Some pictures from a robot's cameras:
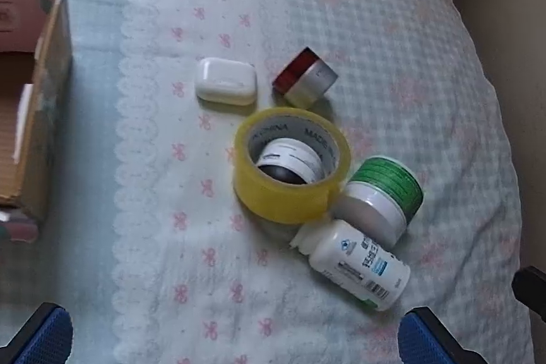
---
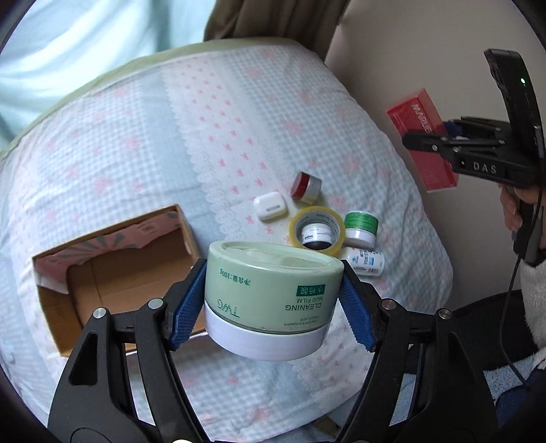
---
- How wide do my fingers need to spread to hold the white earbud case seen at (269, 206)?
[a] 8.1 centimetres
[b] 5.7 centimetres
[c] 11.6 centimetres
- b
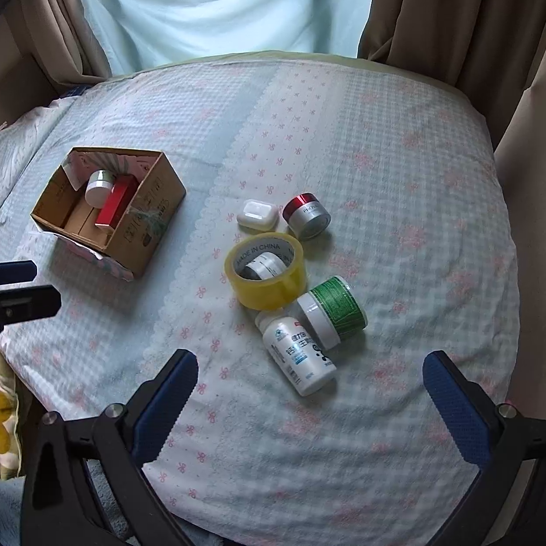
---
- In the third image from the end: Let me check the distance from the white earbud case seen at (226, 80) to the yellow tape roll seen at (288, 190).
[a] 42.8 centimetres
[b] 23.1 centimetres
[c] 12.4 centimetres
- c
